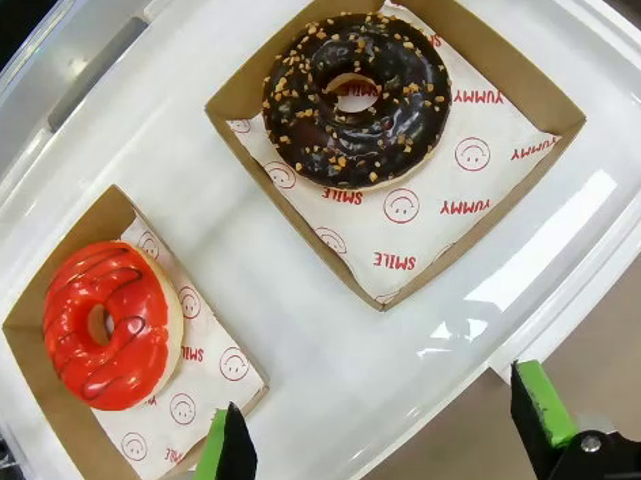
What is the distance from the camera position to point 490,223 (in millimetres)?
232

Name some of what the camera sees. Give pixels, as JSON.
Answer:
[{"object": "red-glazed donut", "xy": [106, 324]}]

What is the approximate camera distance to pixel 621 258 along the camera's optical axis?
0.208 meters

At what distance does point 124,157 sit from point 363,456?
0.208 metres

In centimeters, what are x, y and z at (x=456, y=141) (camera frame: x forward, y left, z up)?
(24.1, -6.9, 5.0)

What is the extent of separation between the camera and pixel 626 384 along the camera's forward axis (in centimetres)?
22.1

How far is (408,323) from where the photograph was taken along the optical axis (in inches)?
8.95

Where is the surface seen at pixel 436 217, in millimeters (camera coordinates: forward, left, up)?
(235, -57, 11)

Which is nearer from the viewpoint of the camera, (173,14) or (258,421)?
(258,421)

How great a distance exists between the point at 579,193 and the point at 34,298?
1.026 feet

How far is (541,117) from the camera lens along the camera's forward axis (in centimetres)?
23.7

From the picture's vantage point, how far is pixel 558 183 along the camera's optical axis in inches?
9.05

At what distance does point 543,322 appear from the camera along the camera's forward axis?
0.212 metres

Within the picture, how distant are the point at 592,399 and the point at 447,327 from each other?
92 millimetres

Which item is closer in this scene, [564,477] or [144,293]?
[564,477]

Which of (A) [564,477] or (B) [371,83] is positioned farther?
(B) [371,83]

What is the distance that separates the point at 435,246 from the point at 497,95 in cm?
9.0

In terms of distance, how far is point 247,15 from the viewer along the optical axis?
0.272 m
